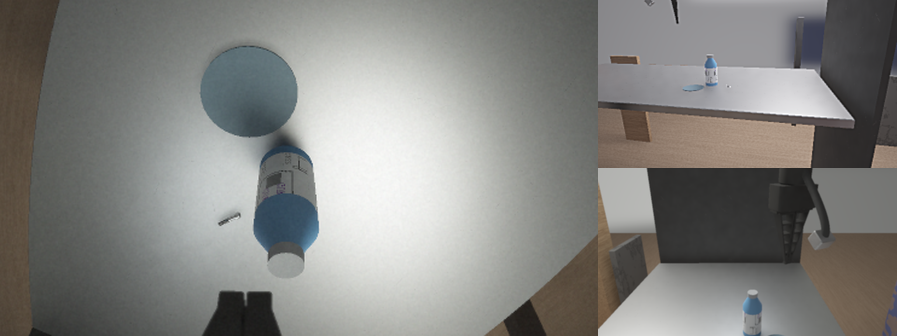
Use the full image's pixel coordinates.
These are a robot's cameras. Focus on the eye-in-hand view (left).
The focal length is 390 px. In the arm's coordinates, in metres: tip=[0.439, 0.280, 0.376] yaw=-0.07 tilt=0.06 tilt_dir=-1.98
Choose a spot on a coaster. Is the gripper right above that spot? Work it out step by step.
Coaster: pixel (249, 91)
Spot straight below the gripper: (274, 51)
Error right in the picture ≈ -0.024 m
Error up in the picture ≈ -0.040 m
Picture right, in the arm's axes = (cos(yaw), sin(yaw)) = (cos(-0.07), sin(-0.07)) = (0.998, -0.070)
Picture up, in the arm's axes = (-sin(yaw), cos(yaw)) = (0.070, 0.998)
Move = error right × picture right + error up × picture up = -0.024 × (0.998, -0.070) + (-0.040) × (0.070, 0.998) = (-0.027, -0.038) m
Target = tip + move = (0.439, 0.280) + (-0.027, -0.038) = (0.412, 0.242) m
Length of the move = √((-0.027)² + (-0.038)²) = 0.047 m
Lined up (within 0.02 m)? 0.047 ≥ 0.02, so no
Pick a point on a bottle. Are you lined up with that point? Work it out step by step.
Bottle: pixel (285, 209)
Spot straight below the gripper: (274, 51)
Error right in the picture ≈ 0.012 m
Error up in the picture ≈ -0.105 m
Picture right, in the arm's axes = (cos(yaw), sin(yaw)) = (cos(-0.07), sin(-0.07)) = (0.998, -0.070)
Picture up, in the arm's axes = (-sin(yaw), cos(yaw)) = (0.070, 0.998)
Move = error right × picture right + error up × picture up = 0.012 × (0.998, -0.070) + (-0.105) × (0.070, 0.998) = (0.005, -0.106) m
Target = tip + move = (0.439, 0.280) + (0.005, -0.106) = (0.444, 0.174) m
Length of the move = √(0.005² + (-0.106)²) = 0.106 m
Lined up (within 0.02 m)? 0.106 ≥ 0.02, so no
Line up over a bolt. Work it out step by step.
Bolt: pixel (229, 219)
Spot straight below the gripper: (274, 51)
Error right in the picture ≈ -0.054 m
Error up in the picture ≈ -0.199 m
Picture right, in the arm's axes = (cos(yaw), sin(yaw)) = (cos(-0.07), sin(-0.07)) = (0.998, -0.070)
Picture up, in the arm's axes = (-sin(yaw), cos(yaw)) = (0.070, 0.998)
Move = error right × picture right + error up × picture up = -0.054 × (0.998, -0.070) + (-0.199) × (0.070, 0.998) = (-0.068, -0.195) m
Target = tip + move = (0.439, 0.280) + (-0.068, -0.195) = (0.371, 0.085) m
Length of the move = √((-0.068)² + (-0.195)²) = 0.207 m
Lined up to begin with (within 0.02 m)? 0.207 ≥ 0.02, so no
